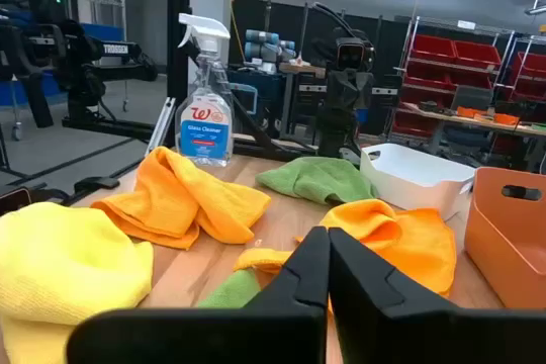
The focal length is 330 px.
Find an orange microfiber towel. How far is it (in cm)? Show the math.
Position in the image: (181, 201)
Endpoints: (162, 244), (197, 168)
Span in pixels = √((197 - 162)² + (244 - 168)²) = 84 px
Real span ≈ 10.2 cm
Depth = focal length · real span / span in pixels = 330 · 10.2 / 84 = 40.1 cm
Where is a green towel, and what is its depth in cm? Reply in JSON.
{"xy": [238, 289], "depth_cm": 27.7}
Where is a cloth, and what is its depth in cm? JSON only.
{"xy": [65, 269], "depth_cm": 25.7}
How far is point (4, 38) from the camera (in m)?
0.565
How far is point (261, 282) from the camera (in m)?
0.316
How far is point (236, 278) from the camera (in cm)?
28.8
